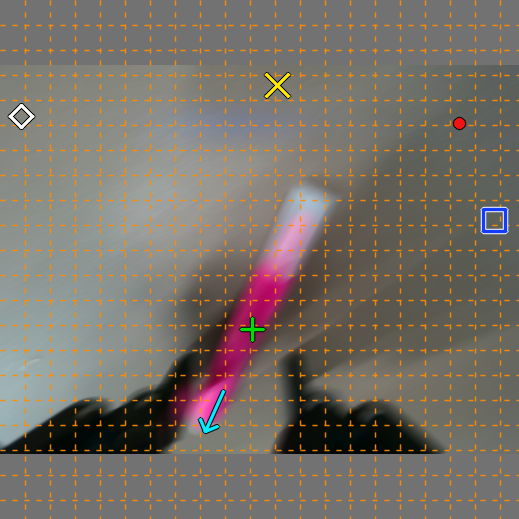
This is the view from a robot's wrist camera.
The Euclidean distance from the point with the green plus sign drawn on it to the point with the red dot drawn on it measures 11.2 centimeters.
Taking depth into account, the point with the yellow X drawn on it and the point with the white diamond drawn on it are 9.8 centimeters apart.
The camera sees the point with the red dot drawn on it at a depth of 10.9 centimeters.
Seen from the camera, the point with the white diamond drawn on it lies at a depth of 12.0 centimeters.
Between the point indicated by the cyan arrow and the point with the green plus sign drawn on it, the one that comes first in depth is the point with the green plus sign drawn on it.
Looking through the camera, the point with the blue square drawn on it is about 12.1 centimeters away.
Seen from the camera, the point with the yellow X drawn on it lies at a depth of 10.9 centimeters.
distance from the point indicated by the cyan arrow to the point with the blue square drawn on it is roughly 17.6 centimeters
